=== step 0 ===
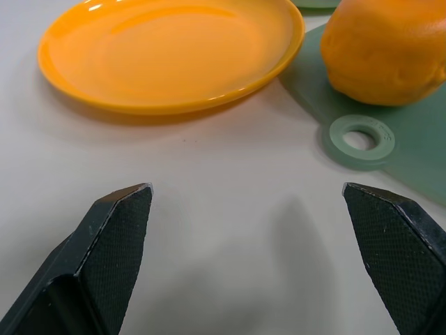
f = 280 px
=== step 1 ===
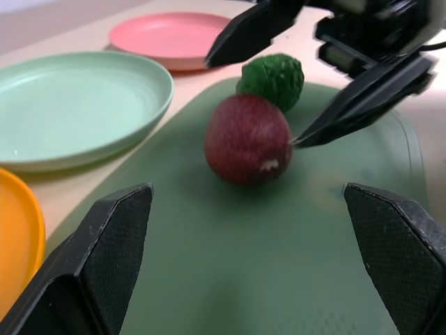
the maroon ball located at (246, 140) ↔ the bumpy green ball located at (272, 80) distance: 9 cm
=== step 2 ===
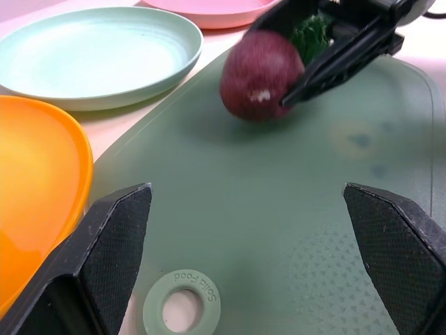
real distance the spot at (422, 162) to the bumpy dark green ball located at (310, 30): 13 cm
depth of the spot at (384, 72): 27 cm
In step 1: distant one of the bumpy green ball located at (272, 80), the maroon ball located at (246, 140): The bumpy green ball
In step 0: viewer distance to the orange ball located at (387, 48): 13 cm
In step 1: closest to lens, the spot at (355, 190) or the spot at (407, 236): The spot at (407, 236)
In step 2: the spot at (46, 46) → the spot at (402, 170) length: 36 cm
